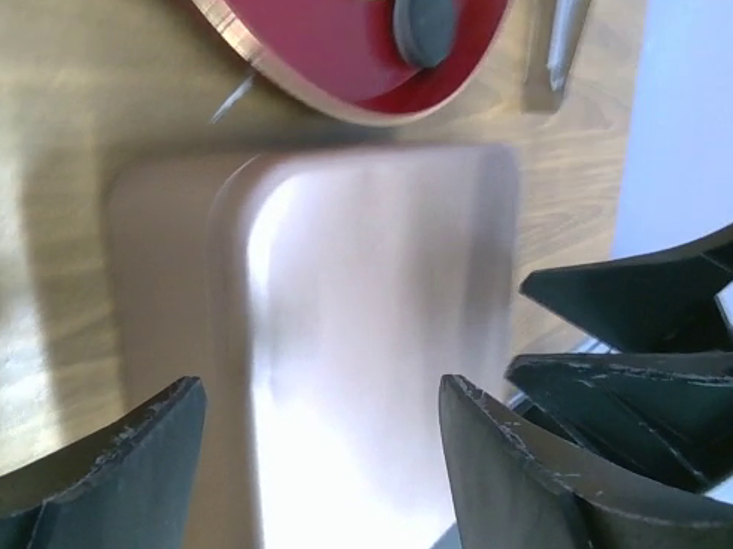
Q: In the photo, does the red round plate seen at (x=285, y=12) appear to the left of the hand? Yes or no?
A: Yes
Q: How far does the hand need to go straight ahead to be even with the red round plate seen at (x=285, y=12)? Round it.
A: 0.15 m
